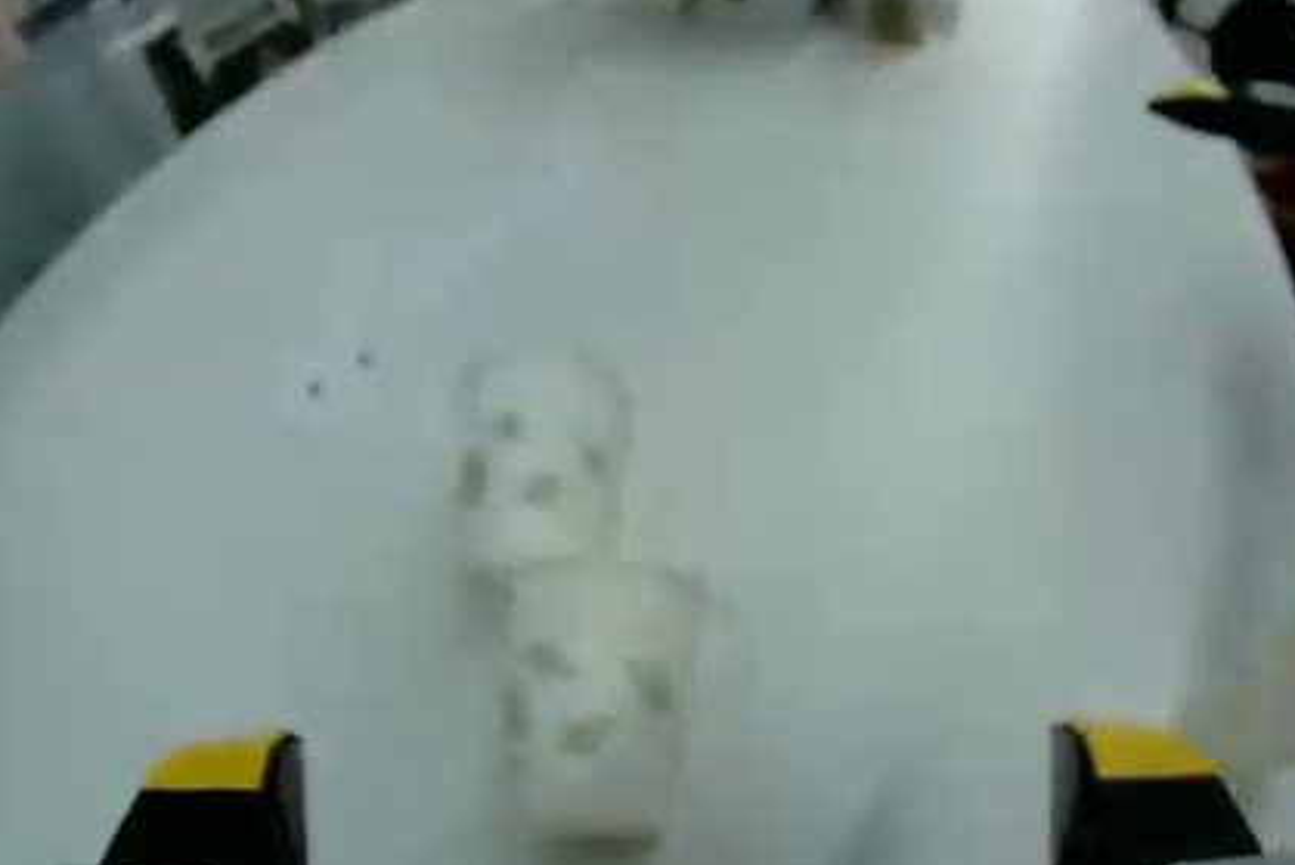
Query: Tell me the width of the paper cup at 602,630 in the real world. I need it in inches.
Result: 2.2
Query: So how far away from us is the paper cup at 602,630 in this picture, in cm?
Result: 19.4
